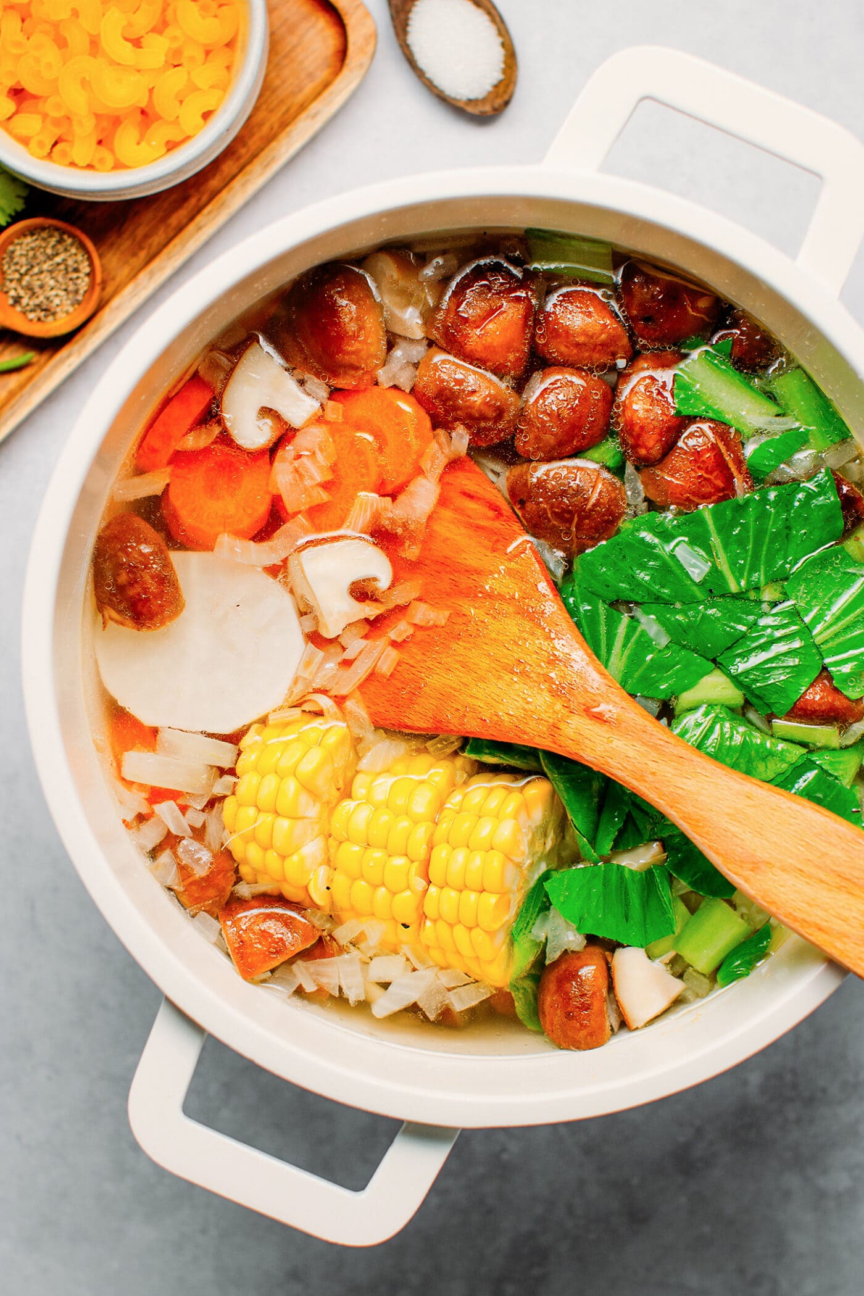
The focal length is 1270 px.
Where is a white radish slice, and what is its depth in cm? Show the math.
Pixel: (207, 651)
Edges: (112, 695), (293, 610)
Size in the image = sqrt((293 - 112)^2 + (695 - 610)^2) = 200 px
Actual size ≈ 5.0 cm
Depth = focal length * actual size / size in the image = 1270 * 5.0 / 200 = 31.8 cm
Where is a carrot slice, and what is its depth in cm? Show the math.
Pixel: (216, 495)
Edges: (166, 525), (268, 464)
Size in the image = sqrt((268 - 166)^2 + (525 - 464)^2) = 119 px
Actual size ≈ 2.9 cm
Depth = focal length * actual size / size in the image = 1270 * 2.9 / 119 = 30.9 cm
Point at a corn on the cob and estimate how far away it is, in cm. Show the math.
Pixel: (485, 869)
Edges: (453, 967), (516, 775)
Size in the image = sqrt((516 - 453)^2 + (967 - 775)^2) = 202 px
Actual size ≈ 4.7 cm
Depth = focal length * actual size / size in the image = 1270 * 4.7 / 202 = 29.5 cm
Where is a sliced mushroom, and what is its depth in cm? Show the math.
Pixel: (262, 395)
Edges: (259, 342), (260, 448)
Size in the image = sqrt((260 - 259)^2 + (448 - 342)^2) = 106 px
Actual size ≈ 2.6 cm
Depth = focal length * actual size / size in the image = 1270 * 2.6 / 106 = 31.2 cm
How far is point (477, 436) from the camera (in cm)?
31.2
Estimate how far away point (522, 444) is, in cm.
31.0
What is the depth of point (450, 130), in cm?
34.2
